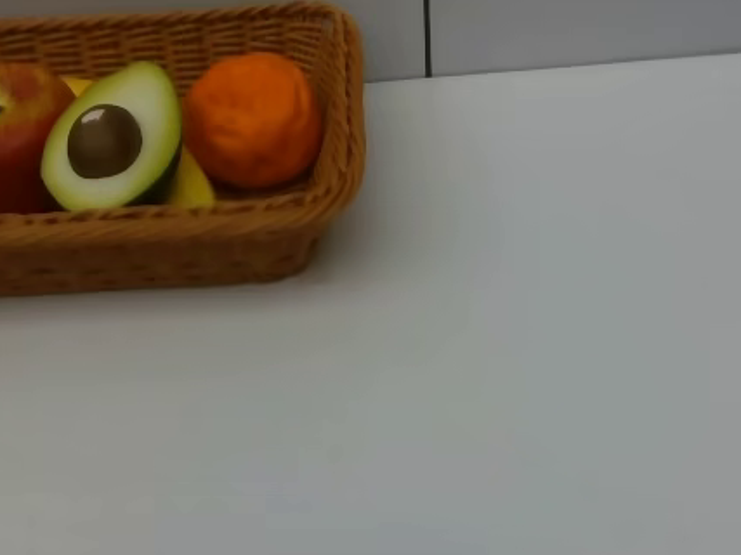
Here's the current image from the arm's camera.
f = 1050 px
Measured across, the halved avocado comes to 6.6 cm.
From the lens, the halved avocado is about 50.9 cm away.
